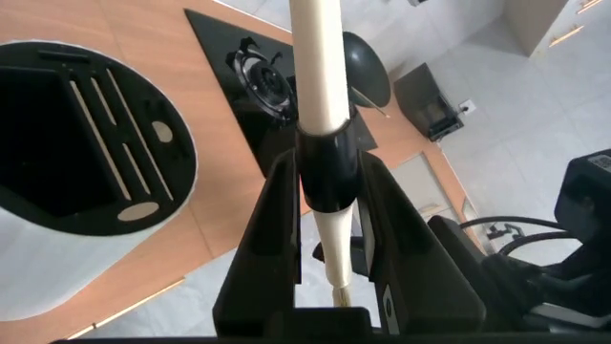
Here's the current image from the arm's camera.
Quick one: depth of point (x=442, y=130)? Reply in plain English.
The distance from the camera to point (x=442, y=130) is 160.5 cm.
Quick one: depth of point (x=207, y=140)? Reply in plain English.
The distance from the camera to point (x=207, y=140) is 56.9 cm.
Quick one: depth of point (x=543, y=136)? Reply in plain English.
The distance from the camera to point (x=543, y=136) is 155.5 cm.
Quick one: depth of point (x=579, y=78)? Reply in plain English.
The distance from the camera to point (x=579, y=78) is 145.8 cm.
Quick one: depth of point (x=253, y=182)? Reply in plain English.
The distance from the camera to point (x=253, y=182) is 63.0 cm.
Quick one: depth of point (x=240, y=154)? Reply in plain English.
The distance from the camera to point (x=240, y=154) is 62.9 cm.
